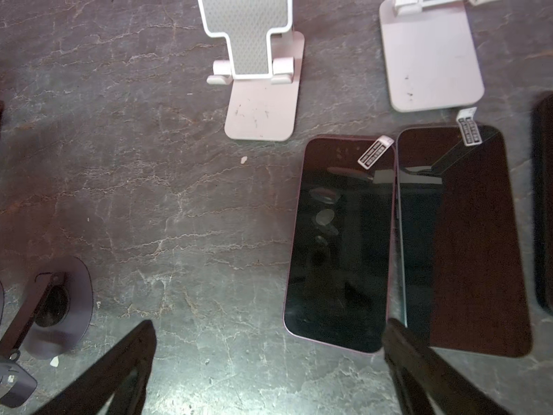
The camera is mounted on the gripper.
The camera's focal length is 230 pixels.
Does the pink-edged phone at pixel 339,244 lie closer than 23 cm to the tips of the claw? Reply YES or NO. YES
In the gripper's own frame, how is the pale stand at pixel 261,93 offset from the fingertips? 0.6 cm to the left, then 7.6 cm up, then 18.0 cm forward
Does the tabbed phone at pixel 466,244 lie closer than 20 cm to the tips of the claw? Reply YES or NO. YES
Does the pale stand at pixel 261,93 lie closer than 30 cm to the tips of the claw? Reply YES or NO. YES
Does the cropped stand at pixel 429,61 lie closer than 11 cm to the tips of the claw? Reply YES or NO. NO
